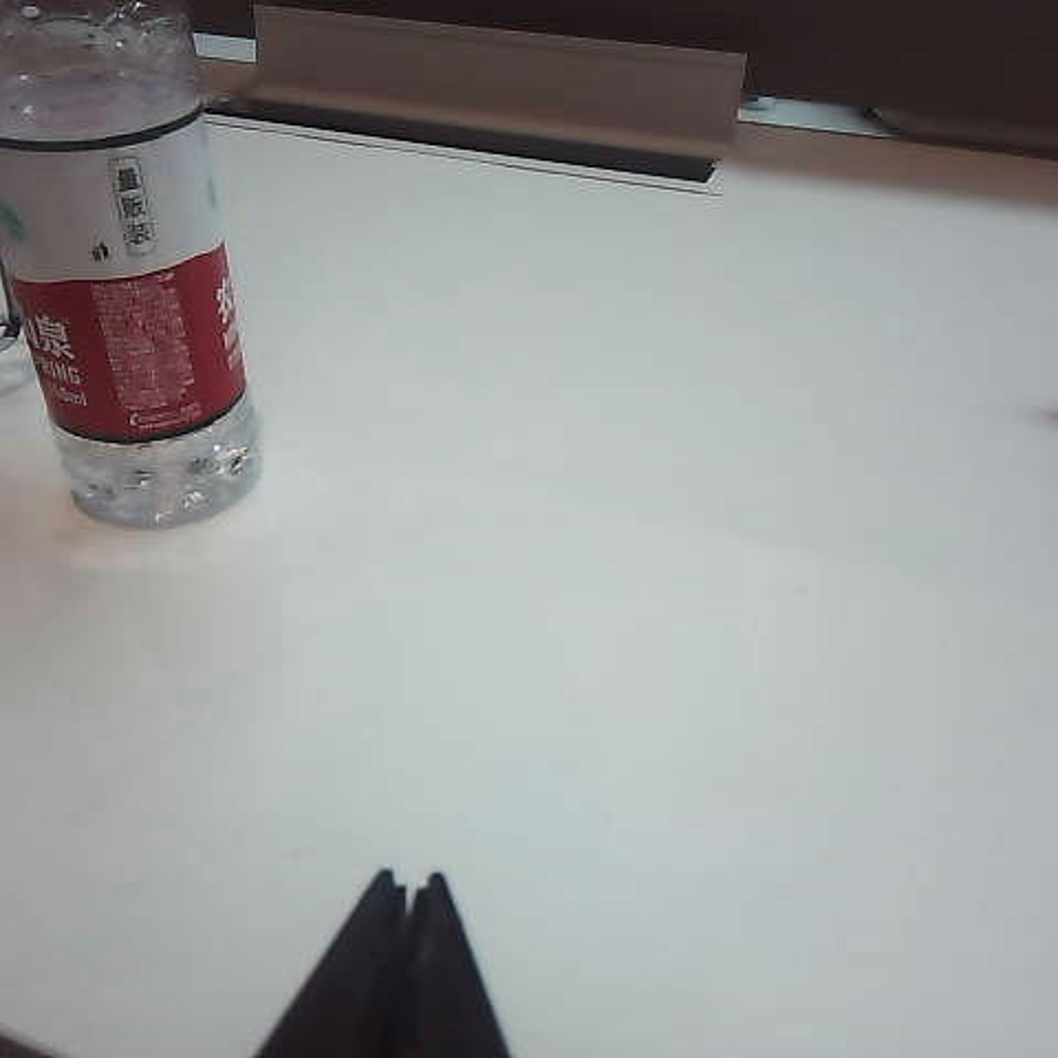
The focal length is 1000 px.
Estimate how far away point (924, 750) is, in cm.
26.5
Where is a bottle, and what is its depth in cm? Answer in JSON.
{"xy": [80, 98], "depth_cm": 25.5}
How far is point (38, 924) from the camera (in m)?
0.22
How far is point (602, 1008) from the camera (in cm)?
20.9
